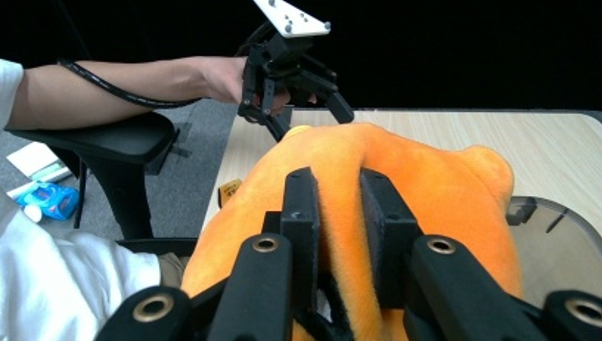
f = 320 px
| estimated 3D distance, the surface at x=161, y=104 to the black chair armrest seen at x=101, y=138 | 3.7 in |
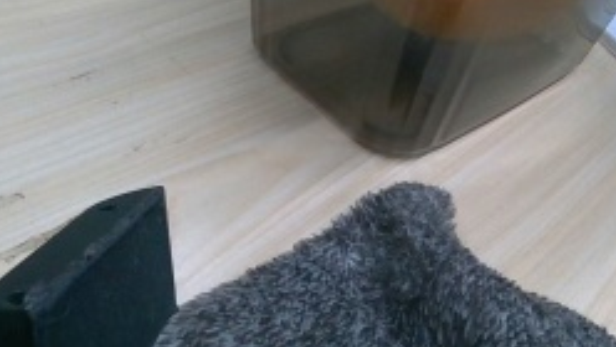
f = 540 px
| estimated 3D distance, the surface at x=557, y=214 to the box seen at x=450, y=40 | 4.0 in |
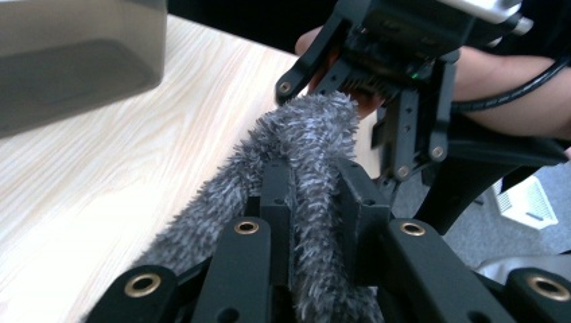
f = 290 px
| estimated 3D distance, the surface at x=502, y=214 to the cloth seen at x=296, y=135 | 62.5 in |
